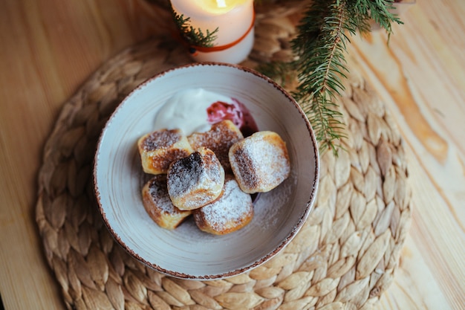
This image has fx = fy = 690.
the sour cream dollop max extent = 73 mm
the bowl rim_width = 191 mm
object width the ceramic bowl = 201 mm
